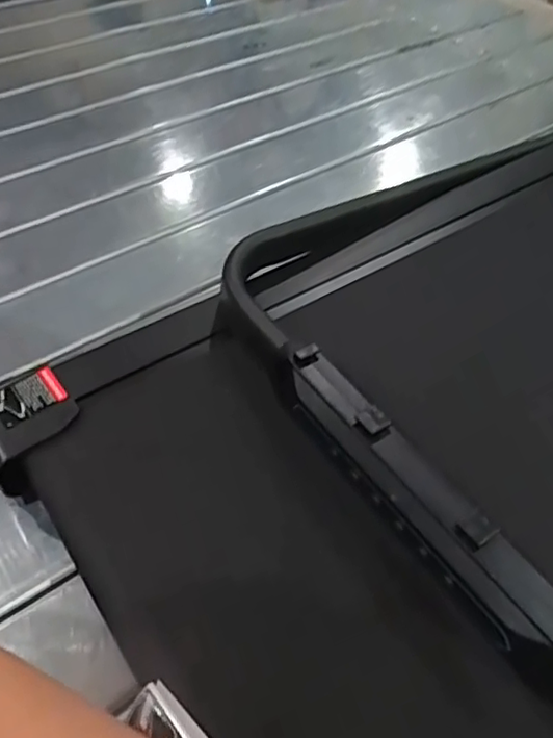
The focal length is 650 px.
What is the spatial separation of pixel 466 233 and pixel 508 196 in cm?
9.0

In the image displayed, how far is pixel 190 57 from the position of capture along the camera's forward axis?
1.056 metres

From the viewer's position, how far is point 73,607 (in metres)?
0.475

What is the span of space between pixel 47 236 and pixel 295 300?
1.124 feet

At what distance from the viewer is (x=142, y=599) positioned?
1.339ft

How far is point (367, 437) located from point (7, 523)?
0.956ft

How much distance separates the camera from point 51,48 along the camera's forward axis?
1.081 m

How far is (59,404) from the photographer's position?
0.493 meters

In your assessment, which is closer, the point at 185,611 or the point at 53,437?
the point at 185,611

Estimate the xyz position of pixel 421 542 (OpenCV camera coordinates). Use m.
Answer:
(0.090, 0.108, 0.408)

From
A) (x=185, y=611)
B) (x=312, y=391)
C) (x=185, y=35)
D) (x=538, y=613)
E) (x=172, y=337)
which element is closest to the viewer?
(x=538, y=613)

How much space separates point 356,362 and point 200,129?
1.664 feet

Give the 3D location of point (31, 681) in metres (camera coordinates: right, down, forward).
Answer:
(-0.092, 0.118, 0.246)

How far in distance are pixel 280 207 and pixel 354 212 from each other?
0.642ft

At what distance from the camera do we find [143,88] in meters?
1.004

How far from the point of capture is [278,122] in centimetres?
102.9

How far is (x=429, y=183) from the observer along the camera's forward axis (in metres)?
0.705

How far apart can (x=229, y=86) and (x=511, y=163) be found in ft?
1.627

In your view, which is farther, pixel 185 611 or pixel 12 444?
pixel 12 444

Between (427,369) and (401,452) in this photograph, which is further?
(427,369)

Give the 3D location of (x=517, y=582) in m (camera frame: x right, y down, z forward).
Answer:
(0.134, 0.119, 0.368)

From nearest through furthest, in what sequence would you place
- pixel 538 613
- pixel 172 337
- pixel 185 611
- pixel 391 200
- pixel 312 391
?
pixel 538 613 < pixel 185 611 < pixel 312 391 < pixel 172 337 < pixel 391 200

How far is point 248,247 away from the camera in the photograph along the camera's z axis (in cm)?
57.8
